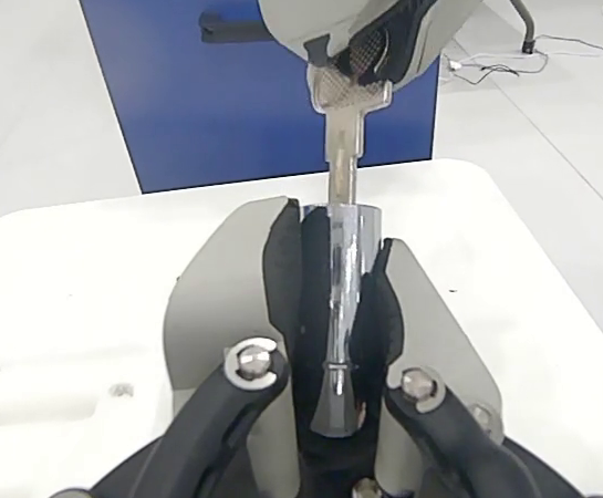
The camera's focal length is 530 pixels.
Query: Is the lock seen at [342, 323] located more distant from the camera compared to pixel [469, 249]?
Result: Nope
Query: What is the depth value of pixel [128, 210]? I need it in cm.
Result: About 62.2 centimetres
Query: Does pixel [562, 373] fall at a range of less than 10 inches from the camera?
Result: Nope
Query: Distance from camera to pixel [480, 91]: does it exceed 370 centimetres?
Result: Nope
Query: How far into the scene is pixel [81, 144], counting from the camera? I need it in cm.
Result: About 201.1 centimetres
